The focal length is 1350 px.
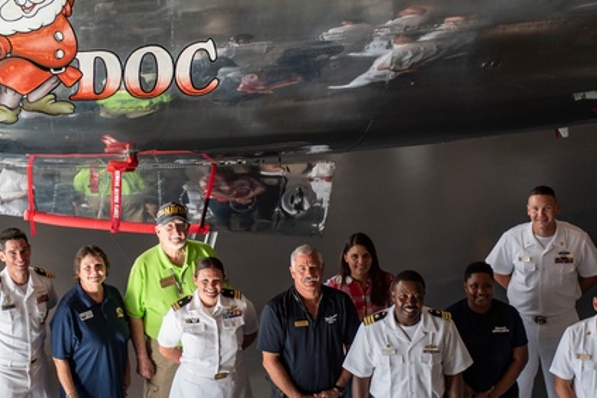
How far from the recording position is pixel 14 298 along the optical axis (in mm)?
7765

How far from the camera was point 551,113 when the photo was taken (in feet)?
30.5

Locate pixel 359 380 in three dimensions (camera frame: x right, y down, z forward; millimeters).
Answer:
(334, 995, 7419)

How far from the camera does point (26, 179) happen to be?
8.81 meters

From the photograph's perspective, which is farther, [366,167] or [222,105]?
[366,167]

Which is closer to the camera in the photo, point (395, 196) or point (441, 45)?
point (441, 45)

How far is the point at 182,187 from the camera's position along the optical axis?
28.9ft

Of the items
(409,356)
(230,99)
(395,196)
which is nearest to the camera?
(409,356)

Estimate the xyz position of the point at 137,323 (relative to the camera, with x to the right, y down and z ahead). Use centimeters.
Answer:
(-95, 74, 802)

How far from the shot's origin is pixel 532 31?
8.57 m

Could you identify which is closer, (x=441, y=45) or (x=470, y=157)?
(x=441, y=45)

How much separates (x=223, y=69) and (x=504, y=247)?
6.83ft

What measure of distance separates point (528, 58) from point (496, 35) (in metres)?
0.31

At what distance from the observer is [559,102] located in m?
9.14

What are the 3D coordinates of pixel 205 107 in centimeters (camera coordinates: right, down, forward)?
(-58, -57, 849)

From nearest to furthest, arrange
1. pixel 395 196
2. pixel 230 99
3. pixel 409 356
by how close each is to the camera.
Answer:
1. pixel 409 356
2. pixel 230 99
3. pixel 395 196

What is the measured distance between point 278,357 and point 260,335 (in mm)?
161

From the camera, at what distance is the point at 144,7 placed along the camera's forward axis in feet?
26.7

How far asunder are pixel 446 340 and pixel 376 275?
939 millimetres

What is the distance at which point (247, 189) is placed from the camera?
8933mm

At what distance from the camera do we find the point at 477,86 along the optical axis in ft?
28.8

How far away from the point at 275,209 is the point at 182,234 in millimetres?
1184

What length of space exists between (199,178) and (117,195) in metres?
0.54
